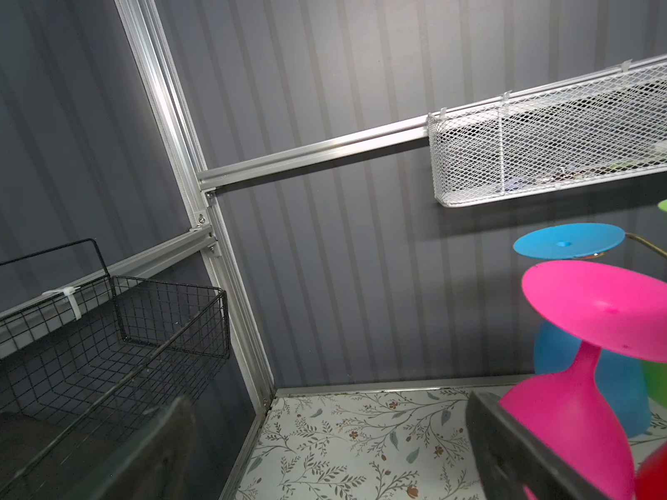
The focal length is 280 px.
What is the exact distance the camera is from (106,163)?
384mm

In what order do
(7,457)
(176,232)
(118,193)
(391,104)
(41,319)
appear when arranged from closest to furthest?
(7,457) < (41,319) < (118,193) < (391,104) < (176,232)

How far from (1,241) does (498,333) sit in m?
0.72

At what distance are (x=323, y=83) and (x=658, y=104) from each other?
0.43 metres

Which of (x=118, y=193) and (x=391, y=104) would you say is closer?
(x=118, y=193)

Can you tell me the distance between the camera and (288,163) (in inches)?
19.30

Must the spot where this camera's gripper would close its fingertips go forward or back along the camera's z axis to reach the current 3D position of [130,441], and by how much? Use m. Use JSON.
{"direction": "back", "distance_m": 0.023}

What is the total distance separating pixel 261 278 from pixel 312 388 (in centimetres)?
26.3

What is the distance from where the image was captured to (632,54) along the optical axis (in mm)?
389

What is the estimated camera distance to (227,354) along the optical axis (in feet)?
1.07

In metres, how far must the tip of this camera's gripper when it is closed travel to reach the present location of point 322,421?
0.52

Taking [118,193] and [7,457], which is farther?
[118,193]

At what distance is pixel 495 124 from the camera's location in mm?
330

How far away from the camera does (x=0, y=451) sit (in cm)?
20.3

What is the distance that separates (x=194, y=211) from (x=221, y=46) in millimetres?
271

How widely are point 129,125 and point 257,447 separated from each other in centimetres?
56.1

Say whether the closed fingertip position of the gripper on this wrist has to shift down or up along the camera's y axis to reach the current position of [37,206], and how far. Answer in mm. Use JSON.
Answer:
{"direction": "up", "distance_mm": 95}

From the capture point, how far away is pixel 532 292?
0.17 meters

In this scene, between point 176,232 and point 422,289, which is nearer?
point 176,232

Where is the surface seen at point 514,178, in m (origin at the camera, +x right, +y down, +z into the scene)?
(0.229, -0.085, 0.358)

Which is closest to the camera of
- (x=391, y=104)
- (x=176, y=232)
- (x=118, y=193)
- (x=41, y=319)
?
(x=41, y=319)

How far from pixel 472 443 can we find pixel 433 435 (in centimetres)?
45.9

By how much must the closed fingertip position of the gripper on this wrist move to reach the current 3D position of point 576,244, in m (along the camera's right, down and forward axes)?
(0.208, -0.055, 0.146)

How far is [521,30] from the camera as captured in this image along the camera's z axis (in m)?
0.40

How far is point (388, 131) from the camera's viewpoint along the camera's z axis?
0.45m

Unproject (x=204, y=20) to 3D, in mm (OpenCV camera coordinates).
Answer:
(-216, -358, 465)

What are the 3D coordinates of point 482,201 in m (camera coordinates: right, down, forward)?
(0.186, -0.056, 0.354)
